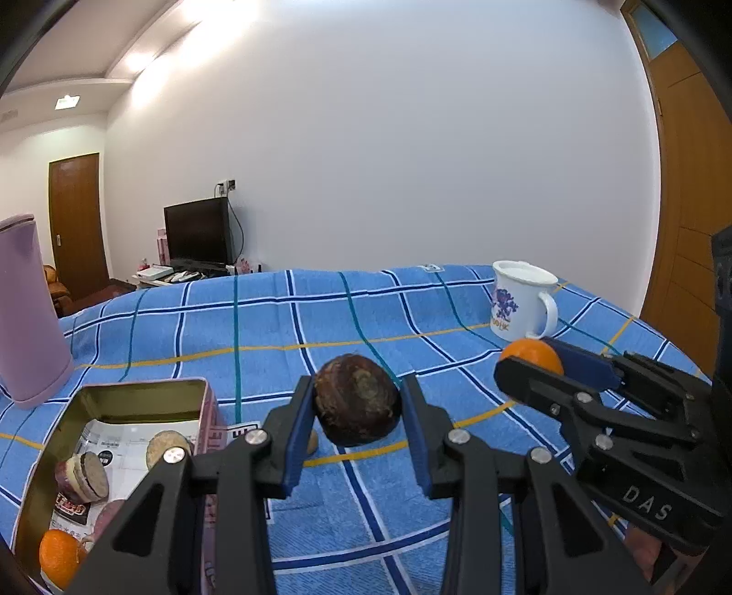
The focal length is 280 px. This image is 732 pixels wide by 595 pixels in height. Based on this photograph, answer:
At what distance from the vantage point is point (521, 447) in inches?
7.06

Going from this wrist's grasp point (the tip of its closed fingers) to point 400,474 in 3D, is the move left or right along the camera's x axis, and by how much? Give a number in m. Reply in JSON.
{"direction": "right", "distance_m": 0.030}

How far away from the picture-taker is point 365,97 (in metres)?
1.076

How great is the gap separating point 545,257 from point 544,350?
121.7 centimetres

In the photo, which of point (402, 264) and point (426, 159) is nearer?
point (426, 159)

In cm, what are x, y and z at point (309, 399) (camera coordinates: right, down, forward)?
(-1.9, 3.3, 10.2)

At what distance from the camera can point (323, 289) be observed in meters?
0.380

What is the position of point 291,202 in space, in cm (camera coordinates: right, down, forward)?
(-37.0, -61.5, 144.2)

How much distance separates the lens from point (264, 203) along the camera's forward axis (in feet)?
4.959

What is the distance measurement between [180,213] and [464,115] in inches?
74.47

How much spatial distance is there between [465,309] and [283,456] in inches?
15.23

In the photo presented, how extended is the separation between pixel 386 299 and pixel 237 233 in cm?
159.8

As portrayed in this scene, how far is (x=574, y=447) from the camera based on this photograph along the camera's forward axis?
0.066 meters

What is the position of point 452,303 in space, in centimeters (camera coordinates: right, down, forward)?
(14.2, -1.4, 40.7)

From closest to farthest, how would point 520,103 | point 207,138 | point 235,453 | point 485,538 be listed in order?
point 485,538, point 235,453, point 520,103, point 207,138

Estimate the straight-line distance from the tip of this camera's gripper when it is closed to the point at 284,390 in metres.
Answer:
0.144

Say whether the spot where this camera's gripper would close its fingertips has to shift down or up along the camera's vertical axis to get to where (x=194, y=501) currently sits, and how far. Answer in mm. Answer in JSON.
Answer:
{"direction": "down", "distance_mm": 19}

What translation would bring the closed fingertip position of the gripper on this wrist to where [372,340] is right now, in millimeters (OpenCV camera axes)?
(18, -1, 214)

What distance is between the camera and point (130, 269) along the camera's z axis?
8.271 feet

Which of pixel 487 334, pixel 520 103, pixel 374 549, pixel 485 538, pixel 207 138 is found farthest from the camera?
pixel 207 138

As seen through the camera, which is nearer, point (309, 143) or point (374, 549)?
point (374, 549)

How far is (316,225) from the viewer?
56.58 inches

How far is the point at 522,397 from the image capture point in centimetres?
10.6

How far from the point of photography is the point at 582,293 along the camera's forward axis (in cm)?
37.6

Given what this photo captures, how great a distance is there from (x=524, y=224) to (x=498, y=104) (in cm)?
57.4

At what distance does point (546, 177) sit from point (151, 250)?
315.8 centimetres

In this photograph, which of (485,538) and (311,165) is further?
(311,165)
